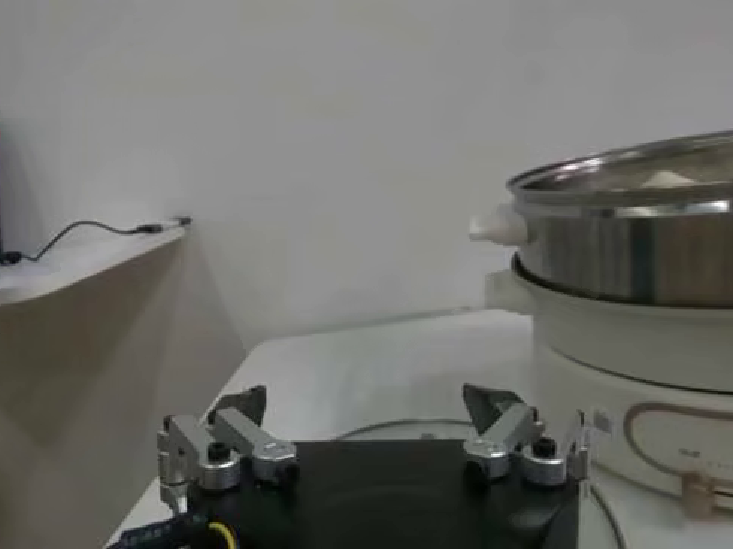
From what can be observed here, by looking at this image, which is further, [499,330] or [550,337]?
[499,330]

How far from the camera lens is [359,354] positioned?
0.699m

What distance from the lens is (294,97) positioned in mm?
725

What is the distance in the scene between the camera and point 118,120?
2.487 feet

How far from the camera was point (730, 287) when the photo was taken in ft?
0.932

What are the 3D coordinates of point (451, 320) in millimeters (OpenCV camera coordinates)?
(130, 70, 768)

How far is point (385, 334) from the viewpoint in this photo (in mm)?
752

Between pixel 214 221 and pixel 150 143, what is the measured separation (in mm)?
157

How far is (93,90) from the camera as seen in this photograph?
75.0 centimetres

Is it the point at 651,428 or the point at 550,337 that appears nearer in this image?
the point at 651,428

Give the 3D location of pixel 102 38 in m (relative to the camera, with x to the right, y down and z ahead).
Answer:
(-0.403, -0.361, 0.728)

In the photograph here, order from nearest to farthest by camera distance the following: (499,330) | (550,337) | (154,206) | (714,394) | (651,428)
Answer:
(714,394) < (651,428) < (550,337) < (499,330) < (154,206)

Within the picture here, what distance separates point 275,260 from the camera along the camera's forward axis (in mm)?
795

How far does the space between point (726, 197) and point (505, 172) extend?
46.1cm

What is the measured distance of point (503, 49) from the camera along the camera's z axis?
679 mm

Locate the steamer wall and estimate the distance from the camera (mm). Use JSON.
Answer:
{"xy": [665, 246], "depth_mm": 297}

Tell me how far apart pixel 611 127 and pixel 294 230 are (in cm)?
47.2

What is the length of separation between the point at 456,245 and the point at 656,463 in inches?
18.15
